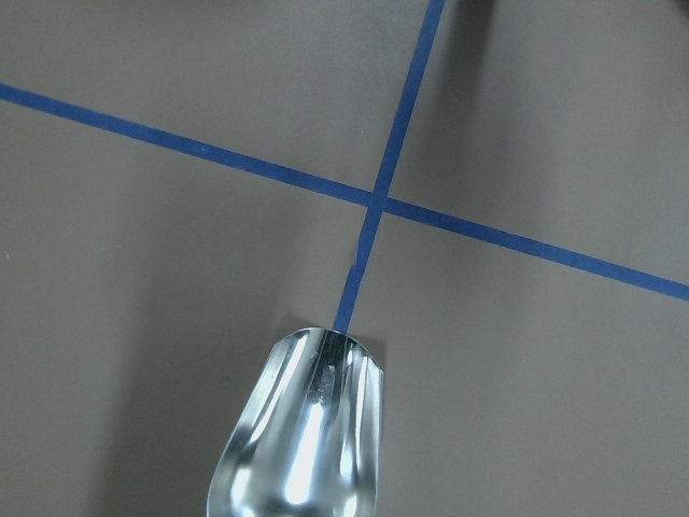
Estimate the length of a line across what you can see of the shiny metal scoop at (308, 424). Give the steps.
True span ≈ 8.6 cm
Edge pixels: (239, 421), (380, 428)
Span in pixels = sqrt((380 - 239)^2 + (428 - 421)^2) = 141 px
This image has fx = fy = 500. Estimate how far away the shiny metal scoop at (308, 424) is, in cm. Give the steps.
Depth = focal length * true span / span in pixels = 500 * 8.6 / 141 = 30.5 cm
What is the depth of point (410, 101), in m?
0.324
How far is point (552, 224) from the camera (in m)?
0.327
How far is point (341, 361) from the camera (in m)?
0.311
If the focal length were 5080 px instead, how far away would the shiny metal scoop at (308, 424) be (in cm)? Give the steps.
Depth = focal length * true span / span in pixels = 5080 * 8.6 / 141 = 309.8 cm
